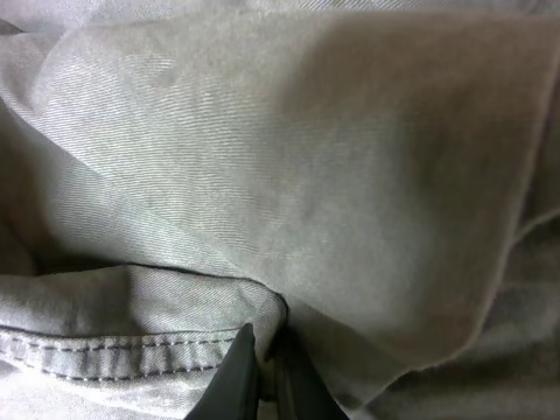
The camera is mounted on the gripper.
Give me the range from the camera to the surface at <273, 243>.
The surface at <273, 243> sits about 9.4 centimetres away.
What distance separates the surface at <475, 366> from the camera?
Close to 9.3 centimetres.
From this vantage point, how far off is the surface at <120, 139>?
Roughly 9.5 centimetres from the viewpoint.
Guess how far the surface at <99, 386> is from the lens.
Depth: 11.0 centimetres.
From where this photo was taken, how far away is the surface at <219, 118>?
8.6 centimetres or so.
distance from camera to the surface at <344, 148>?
The camera is 8.4 centimetres from the surface at <344, 148>.
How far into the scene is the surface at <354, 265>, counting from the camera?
8.9 centimetres.
